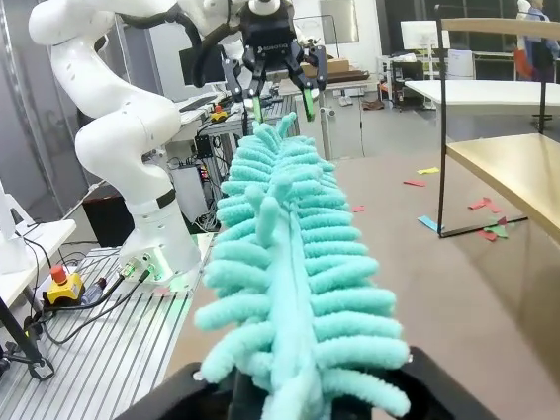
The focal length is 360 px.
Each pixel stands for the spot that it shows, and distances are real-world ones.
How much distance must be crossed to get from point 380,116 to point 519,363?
15.782 feet

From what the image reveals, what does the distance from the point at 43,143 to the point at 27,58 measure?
37.87 inches

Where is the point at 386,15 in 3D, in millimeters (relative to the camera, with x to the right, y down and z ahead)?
(2072, -3834, 6073)

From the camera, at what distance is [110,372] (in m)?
0.571

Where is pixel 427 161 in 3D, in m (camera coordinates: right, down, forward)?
(0.368, -0.123, 0.833)

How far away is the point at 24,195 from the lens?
2.938 metres

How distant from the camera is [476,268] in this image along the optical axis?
0.467m

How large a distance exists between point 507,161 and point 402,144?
3.375 m

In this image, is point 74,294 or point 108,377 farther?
point 74,294

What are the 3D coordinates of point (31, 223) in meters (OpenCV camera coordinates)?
(-0.816, 0.039, 0.972)

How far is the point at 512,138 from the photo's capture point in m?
0.460

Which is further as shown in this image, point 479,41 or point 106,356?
point 479,41

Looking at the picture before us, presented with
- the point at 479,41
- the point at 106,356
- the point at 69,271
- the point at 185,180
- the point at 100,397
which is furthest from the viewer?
the point at 479,41

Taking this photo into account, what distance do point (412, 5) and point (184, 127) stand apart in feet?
20.495

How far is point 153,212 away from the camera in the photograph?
2.426 feet

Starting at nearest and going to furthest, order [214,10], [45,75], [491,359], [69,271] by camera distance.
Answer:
[491,359] < [214,10] < [69,271] < [45,75]

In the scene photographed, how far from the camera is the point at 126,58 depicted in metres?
4.724

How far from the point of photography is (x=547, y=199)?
0.988ft

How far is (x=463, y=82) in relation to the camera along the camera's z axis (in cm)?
179.6

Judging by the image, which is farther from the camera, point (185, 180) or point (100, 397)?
point (185, 180)

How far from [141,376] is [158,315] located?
0.160 meters

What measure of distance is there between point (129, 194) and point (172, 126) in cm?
17.5

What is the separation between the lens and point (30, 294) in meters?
0.750
